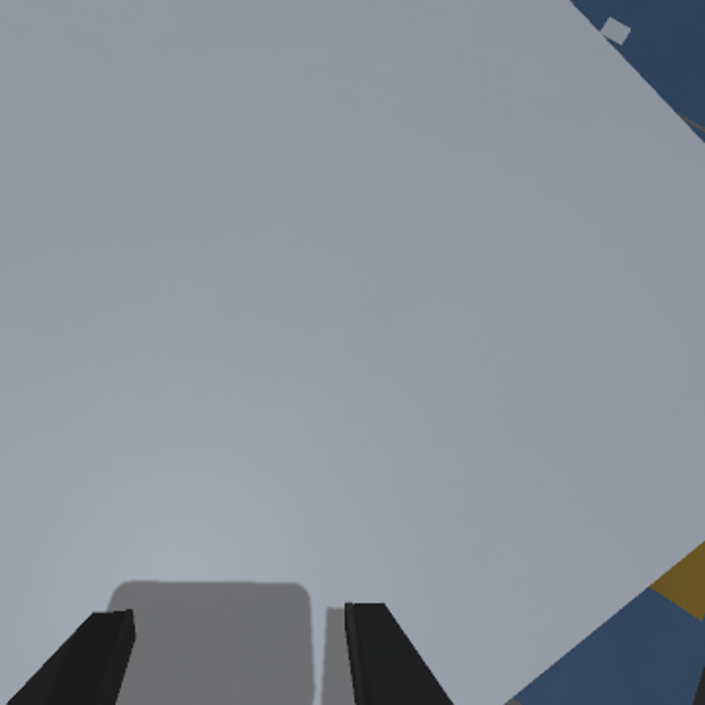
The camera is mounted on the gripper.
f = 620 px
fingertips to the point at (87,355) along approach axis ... 49 mm
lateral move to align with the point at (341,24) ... right: 29 mm
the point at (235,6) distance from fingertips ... 189 mm
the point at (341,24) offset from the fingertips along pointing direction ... 136 mm
